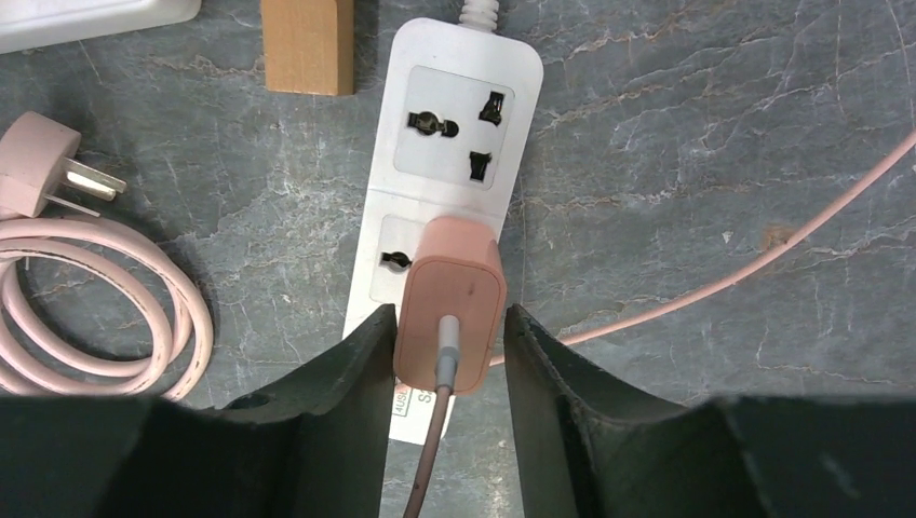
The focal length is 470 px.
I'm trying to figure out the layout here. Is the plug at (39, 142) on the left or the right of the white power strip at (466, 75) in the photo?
Left.
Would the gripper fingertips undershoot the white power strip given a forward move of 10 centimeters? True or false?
False.
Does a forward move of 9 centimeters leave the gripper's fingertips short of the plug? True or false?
False.
